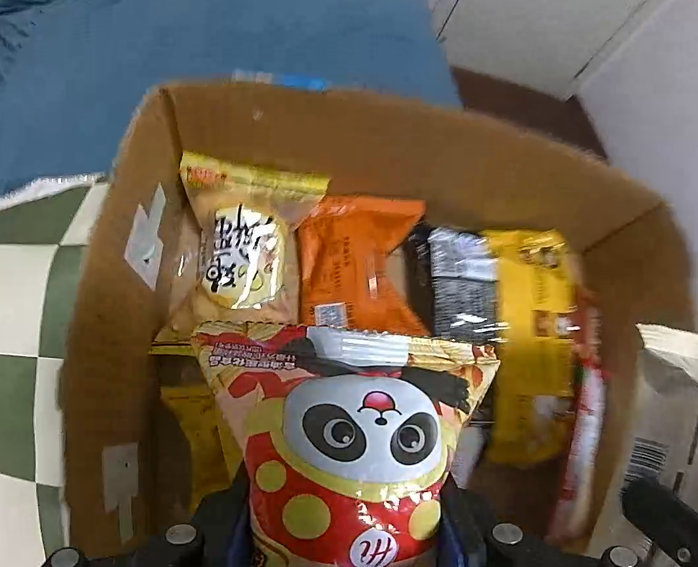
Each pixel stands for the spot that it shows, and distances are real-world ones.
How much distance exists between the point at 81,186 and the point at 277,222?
18.4 centimetres

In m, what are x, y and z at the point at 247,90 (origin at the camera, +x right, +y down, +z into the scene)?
(-0.048, -0.096, 0.177)

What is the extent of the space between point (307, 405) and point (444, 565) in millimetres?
49

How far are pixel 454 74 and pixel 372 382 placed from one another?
193.4 centimetres

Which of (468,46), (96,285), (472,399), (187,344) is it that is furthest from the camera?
(468,46)

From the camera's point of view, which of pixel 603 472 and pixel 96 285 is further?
pixel 603 472

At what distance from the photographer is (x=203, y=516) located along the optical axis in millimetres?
75

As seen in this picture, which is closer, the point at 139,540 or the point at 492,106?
the point at 139,540

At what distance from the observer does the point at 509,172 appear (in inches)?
9.08

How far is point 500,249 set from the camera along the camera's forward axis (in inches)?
10.39

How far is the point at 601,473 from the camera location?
0.814ft

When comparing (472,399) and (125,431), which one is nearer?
(472,399)

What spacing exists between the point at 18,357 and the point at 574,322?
36.0 centimetres

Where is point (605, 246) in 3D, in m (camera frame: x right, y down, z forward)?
(0.213, -0.039, 0.289)

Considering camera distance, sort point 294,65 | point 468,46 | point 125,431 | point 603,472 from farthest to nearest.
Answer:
point 468,46 > point 294,65 > point 603,472 > point 125,431

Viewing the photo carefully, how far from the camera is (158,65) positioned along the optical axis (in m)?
0.73

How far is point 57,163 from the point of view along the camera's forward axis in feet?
2.00

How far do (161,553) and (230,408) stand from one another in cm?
3.7

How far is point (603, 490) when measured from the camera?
23.9cm

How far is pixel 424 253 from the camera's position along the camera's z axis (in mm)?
260

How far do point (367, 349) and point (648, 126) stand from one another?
6.690 feet

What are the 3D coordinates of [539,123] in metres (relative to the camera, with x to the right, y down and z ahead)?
(0.915, -0.813, 1.704)

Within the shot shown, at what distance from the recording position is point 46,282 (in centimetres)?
19.9
